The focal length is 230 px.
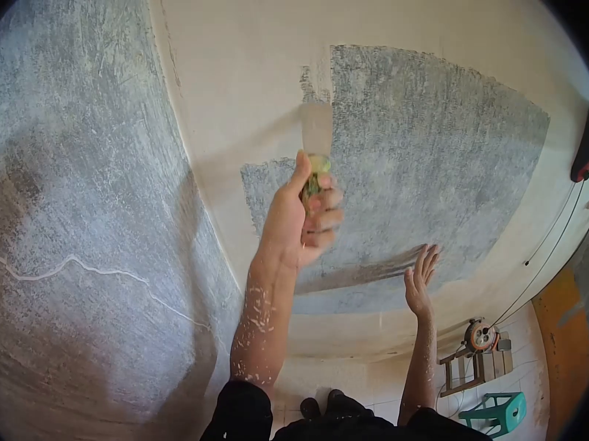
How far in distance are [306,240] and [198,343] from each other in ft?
0.965

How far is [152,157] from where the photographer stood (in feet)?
0.775

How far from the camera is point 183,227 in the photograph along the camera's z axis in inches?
12.61

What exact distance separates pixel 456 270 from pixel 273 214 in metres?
0.595

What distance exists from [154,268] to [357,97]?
1.130ft

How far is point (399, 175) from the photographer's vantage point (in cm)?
33.9

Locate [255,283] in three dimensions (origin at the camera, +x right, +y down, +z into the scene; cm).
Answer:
(-4.6, 7.4, 25.6)

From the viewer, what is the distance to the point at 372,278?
55.2 centimetres

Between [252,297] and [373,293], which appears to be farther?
[373,293]

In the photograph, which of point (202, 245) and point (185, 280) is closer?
point (185, 280)

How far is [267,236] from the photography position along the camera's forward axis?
0.239m

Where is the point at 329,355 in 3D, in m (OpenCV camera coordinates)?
(0.220, 0.805, 1.169)

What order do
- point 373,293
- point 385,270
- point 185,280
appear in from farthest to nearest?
point 373,293 → point 385,270 → point 185,280

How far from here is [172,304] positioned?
28.0 cm

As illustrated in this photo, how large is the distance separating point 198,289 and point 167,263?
11.0 centimetres

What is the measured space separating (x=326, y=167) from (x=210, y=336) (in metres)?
0.389

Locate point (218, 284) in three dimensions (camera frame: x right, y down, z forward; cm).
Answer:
(-16.3, 14.0, 45.9)

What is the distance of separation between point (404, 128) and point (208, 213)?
365 millimetres

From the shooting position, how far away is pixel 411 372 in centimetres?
37.3

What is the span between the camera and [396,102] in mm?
259

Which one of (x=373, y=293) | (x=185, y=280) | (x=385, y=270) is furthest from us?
(x=373, y=293)

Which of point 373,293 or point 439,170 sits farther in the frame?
point 373,293

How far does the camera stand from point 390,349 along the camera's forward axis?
1.091 metres
